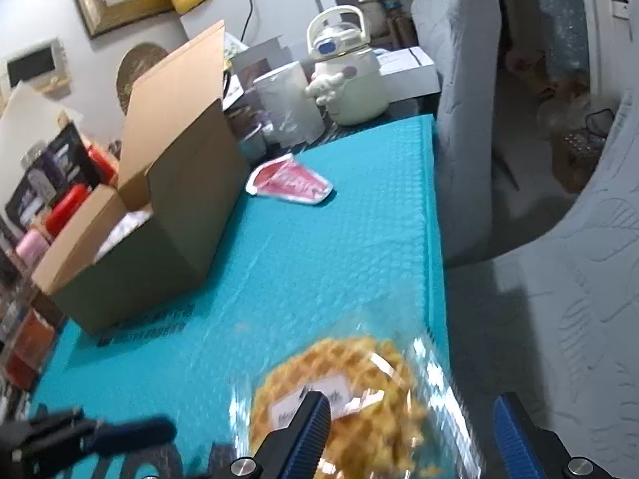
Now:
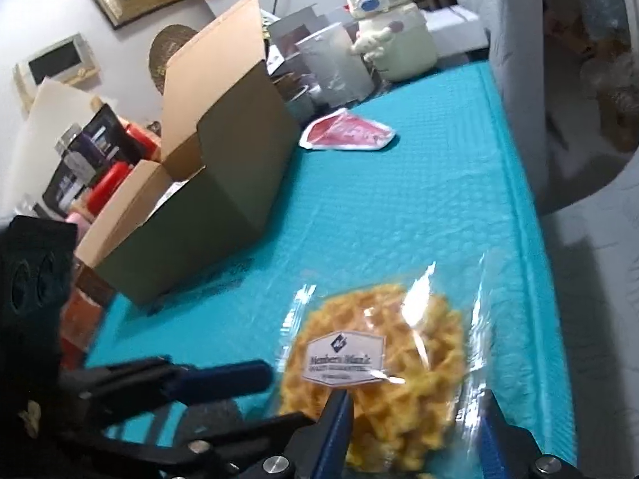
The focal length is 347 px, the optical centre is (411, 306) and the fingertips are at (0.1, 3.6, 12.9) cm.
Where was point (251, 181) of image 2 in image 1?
[196, 227]
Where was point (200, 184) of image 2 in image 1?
[148, 230]
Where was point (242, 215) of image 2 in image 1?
[186, 261]
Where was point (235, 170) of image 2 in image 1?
[182, 216]
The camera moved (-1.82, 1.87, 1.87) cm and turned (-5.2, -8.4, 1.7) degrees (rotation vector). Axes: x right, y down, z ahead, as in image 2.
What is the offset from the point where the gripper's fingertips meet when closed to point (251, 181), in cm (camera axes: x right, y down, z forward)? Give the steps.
Same point in image 1: (196, 227)
Lens distortion: too large to triangulate
Depth ≈ 28.7 cm
Right of the camera ≈ -15.1 cm
Down from the camera ≈ -11.7 cm
Offset = (right, down, depth) - fingertips = (-15.1, -11.7, 28.7) - (0.1, 3.6, 12.9) = (-15.2, -15.3, 15.8) cm
If I closed now, would that point be between the fingertips? no
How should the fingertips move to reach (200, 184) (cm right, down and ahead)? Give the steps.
Same point in image 1: (148, 230)
Lens distortion: too large to triangulate
Depth ≈ 23.1 cm
Right of the camera ≈ -17.1 cm
Down from the camera ≈ -9.8 cm
Offset = (right, down, depth) - fingertips = (-17.1, -9.8, 23.1) - (0.1, 3.6, 12.9) = (-17.2, -13.4, 10.2) cm
If I closed now, would that point be between the fingertips? no
